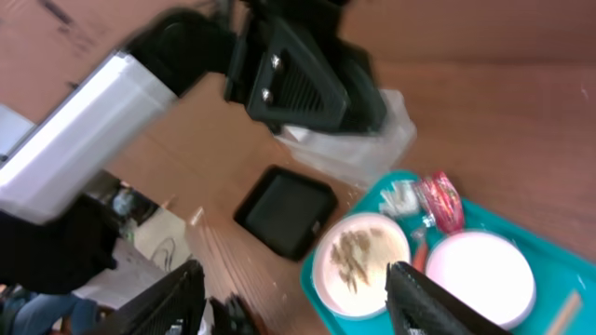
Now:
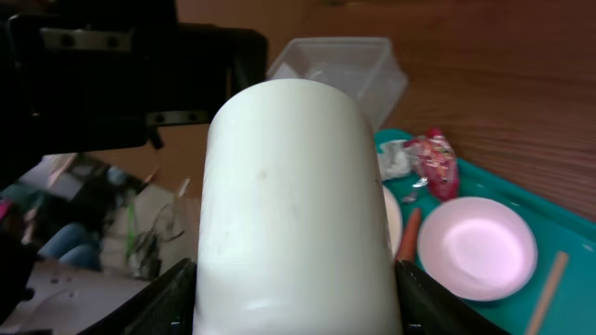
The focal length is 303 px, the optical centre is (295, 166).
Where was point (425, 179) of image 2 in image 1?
[431, 215]
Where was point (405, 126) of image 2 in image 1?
[413, 167]
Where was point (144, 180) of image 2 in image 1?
[161, 204]
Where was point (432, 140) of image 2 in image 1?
[438, 181]
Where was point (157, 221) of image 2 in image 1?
[156, 254]
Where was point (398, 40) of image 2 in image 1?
[407, 94]
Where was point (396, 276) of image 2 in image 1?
on the gripper
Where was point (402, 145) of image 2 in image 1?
[411, 185]
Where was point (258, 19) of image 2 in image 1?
hidden
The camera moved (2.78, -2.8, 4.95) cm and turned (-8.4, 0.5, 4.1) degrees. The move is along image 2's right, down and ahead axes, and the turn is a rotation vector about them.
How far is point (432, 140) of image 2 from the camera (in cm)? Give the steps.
In image 1: (438, 181)
Lens distortion: small
Corrected for the turn = (438, 181) rotated by (8.4, -0.5, -4.1) degrees = (435, 126)
Shift in y = 126 − 140 = -14 px
Pixels from centre = 126 − 166 = -40 px
Depth = (focal length × move down − pixels from centre × move ahead) / shift = (303 × (-2.8) − (-40) × 4.95) / (-14) = (-848.4 − (-198)) / (-14) = -650.4 / (-14) = 46.5 cm
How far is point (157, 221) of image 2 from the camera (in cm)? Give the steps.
In image 1: (156, 254)
Lens distortion: small
Corrected for the turn = (156, 254) rotated by (8.4, -0.5, -4.1) degrees = (162, 217)
Shift in x = 162 − 157 = 5 px, too small to triangulate
Estimated depth ≈ 290.2 cm
